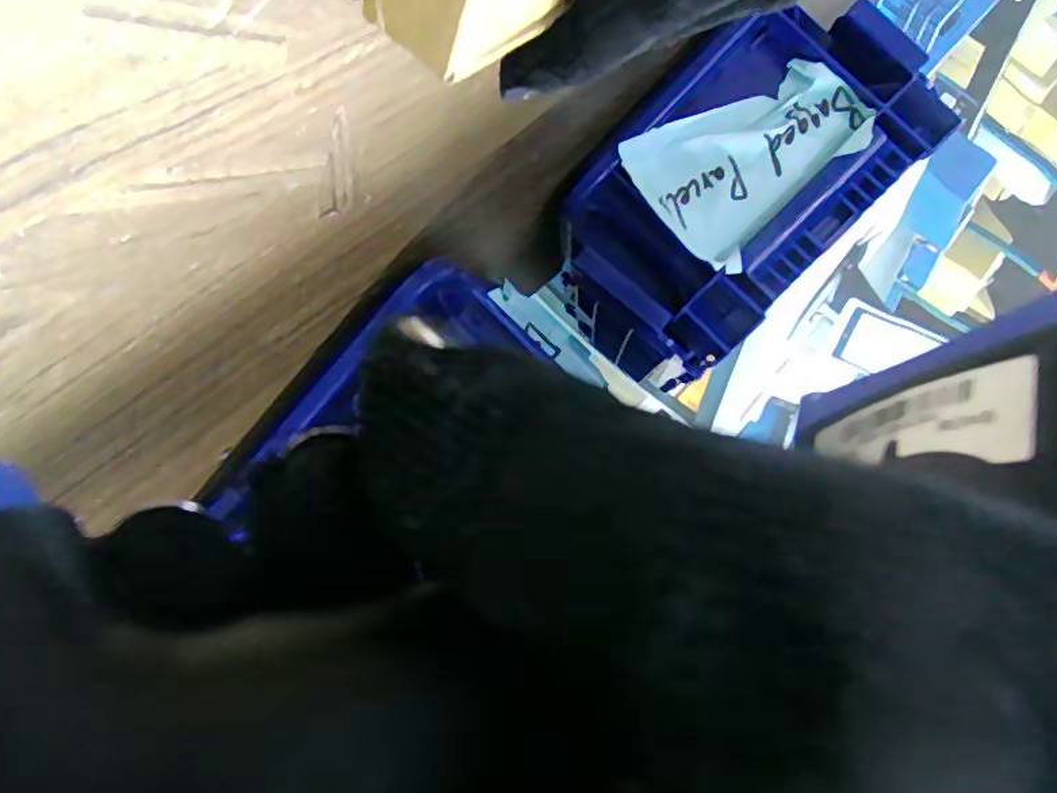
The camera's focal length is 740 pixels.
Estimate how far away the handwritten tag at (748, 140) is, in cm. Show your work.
Real size ~ 12.7 cm
Edges: (665, 222), (825, 66)
Size in the image = sqrt((825 - 665)**2 + (222 - 66)**2) = 223 px
Distance from the camera = focal length * real size / size in the image = 740 * 12.7 / 223 = 42.1 cm
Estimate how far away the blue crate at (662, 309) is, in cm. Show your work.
Real size ~ 13.1 cm
Edges: (655, 93), (817, 256)
Size in the image = sqrt((817 - 655)**2 + (256 - 93)**2) = 230 px
Distance from the camera = focal length * real size / size in the image = 740 * 13.1 / 230 = 42.1 cm
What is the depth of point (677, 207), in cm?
42.8
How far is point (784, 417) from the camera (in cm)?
69.1
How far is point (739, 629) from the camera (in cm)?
6.4
